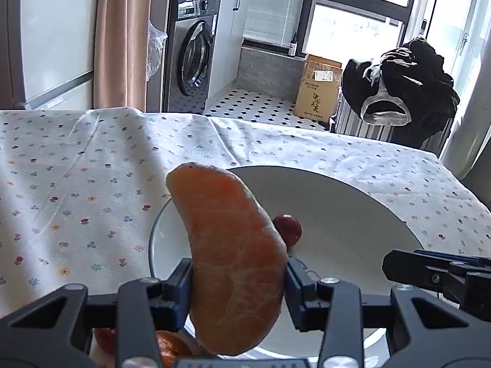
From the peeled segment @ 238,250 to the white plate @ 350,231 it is 7.1 in.
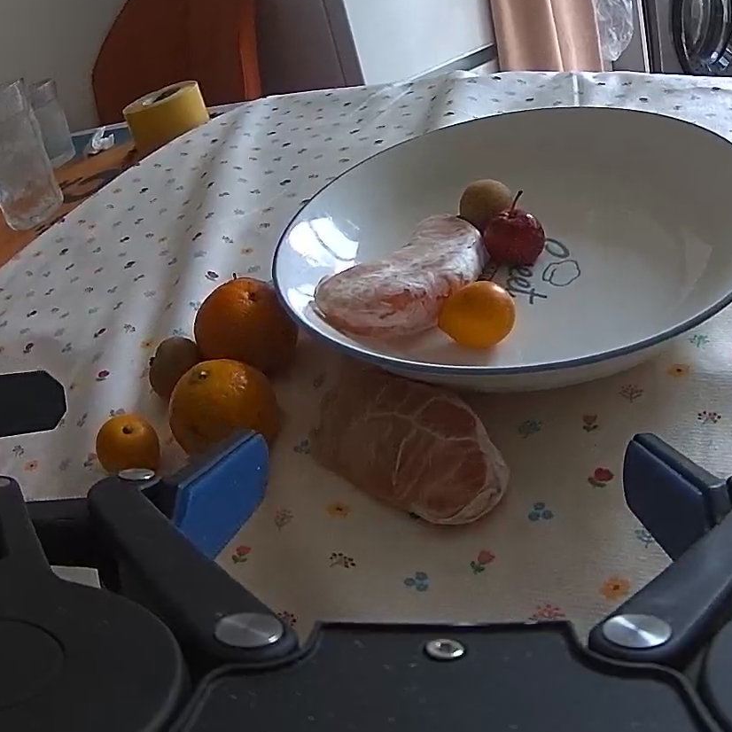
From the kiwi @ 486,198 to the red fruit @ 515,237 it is 1.3 in.
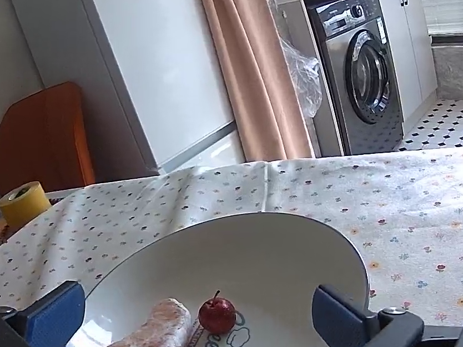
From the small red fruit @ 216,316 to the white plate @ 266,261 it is 2.6 in.
